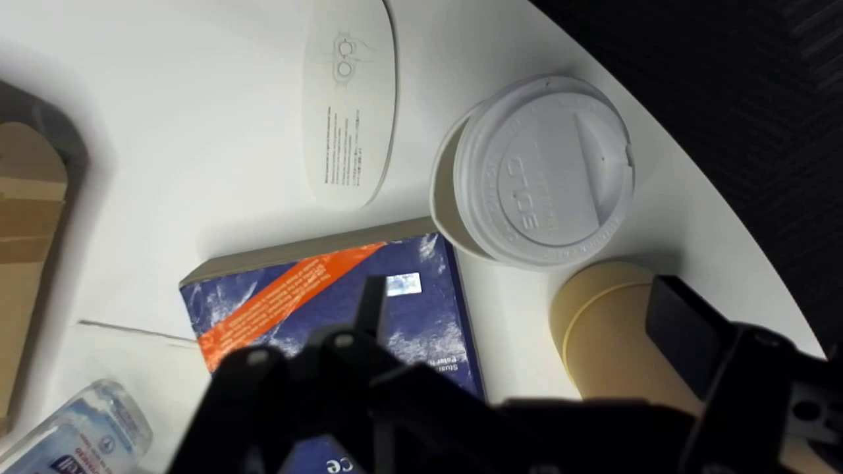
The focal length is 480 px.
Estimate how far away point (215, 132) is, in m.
0.338
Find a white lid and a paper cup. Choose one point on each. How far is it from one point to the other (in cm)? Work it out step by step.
White lid: at (546, 174), depth ≈ 21.4 cm
Paper cup: at (446, 187), depth ≈ 23.4 cm
Offset across the image ≈ 4.4 cm
Depth offset = 23.4 − 21.4 = 2.0 cm
Total distance = √(offset across the image² + depth offset²) = √(4.4² + 2.0²) = 4.8 cm
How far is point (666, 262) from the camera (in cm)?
36.1
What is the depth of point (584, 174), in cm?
22.1
